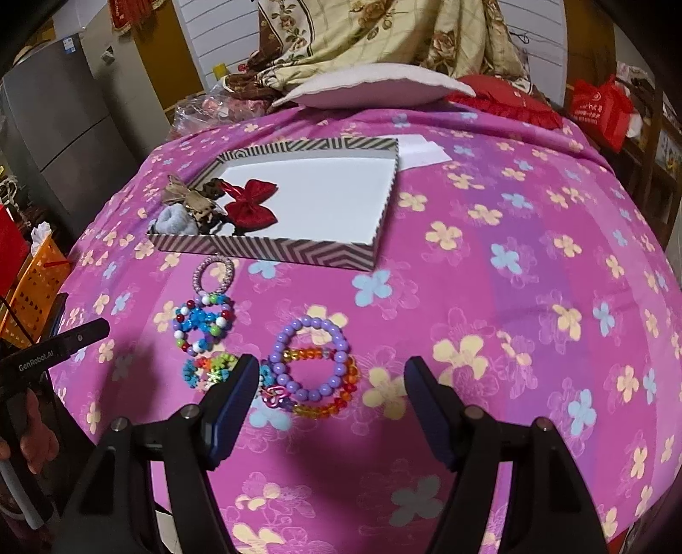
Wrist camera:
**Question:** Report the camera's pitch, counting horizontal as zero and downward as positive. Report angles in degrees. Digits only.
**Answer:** 52

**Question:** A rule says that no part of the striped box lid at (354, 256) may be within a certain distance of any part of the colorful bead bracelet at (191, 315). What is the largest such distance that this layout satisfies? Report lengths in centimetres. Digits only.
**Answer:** 4.9

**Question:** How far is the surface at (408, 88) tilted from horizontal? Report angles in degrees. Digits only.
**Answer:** 57

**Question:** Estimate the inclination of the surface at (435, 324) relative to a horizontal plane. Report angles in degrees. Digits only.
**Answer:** 0

